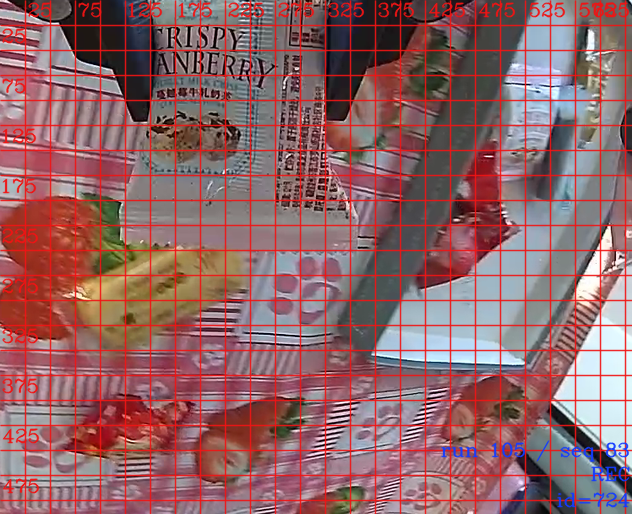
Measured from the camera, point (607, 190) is 38 centimetres away.
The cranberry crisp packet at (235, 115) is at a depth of 10 centimetres.
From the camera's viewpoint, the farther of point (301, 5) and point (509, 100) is point (509, 100).
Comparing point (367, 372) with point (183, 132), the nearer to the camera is point (183, 132).
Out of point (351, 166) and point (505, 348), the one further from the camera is point (505, 348).
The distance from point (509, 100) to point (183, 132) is 23 centimetres.
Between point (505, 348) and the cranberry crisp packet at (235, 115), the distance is 40 centimetres.
